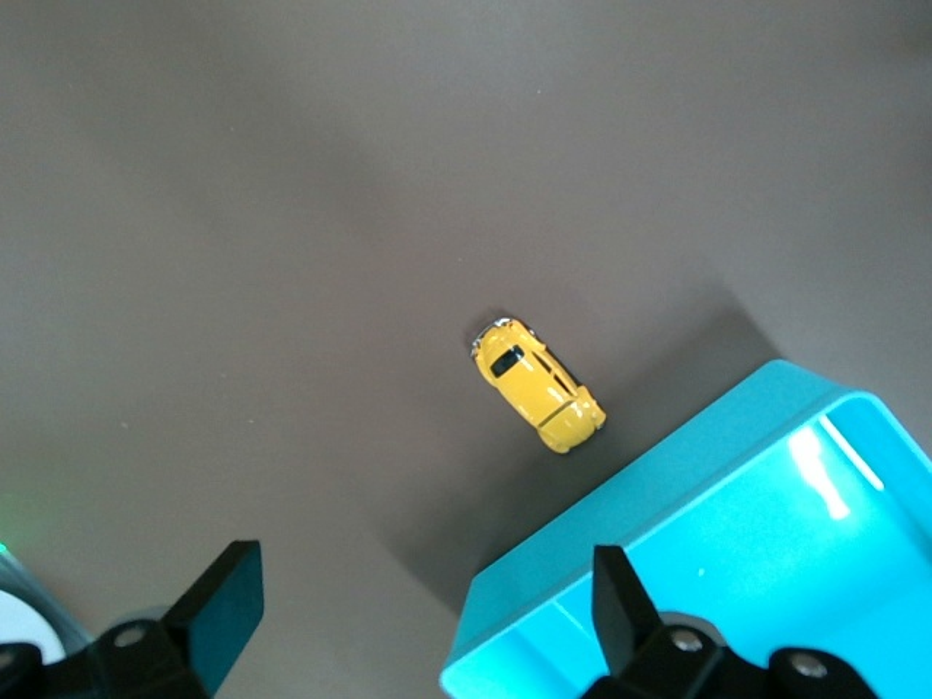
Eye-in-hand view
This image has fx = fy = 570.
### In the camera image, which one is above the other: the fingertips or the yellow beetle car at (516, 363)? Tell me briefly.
In the camera image, the yellow beetle car at (516, 363) is above the fingertips.

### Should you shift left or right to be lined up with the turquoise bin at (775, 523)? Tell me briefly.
Right.

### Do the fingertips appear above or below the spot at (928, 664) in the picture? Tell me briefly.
The fingertips appear above the spot at (928, 664) in the picture.

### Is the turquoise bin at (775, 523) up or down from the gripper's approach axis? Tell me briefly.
You'd move down.

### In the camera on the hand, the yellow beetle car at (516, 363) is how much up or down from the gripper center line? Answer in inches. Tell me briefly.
1.0 in up in the wrist view.

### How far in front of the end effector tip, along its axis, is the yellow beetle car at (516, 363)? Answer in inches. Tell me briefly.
Estimated 8.8 in.

